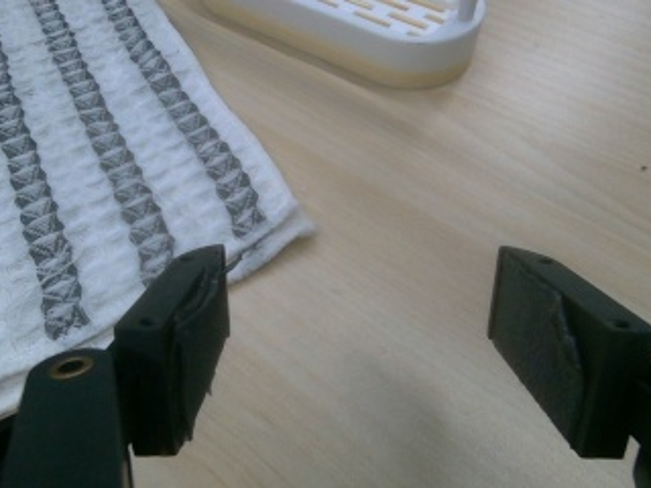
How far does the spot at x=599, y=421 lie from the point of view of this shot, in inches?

I'd say 2.8 in.

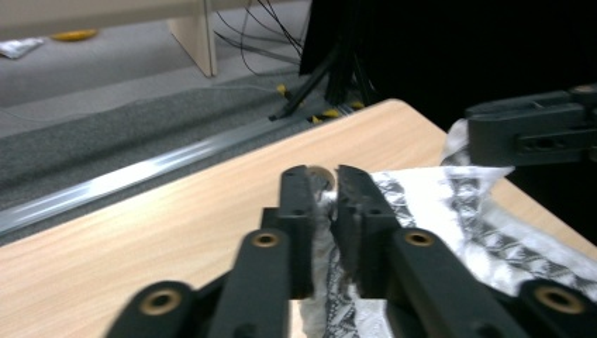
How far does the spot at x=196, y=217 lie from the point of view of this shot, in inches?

I'd say 13.5 in.

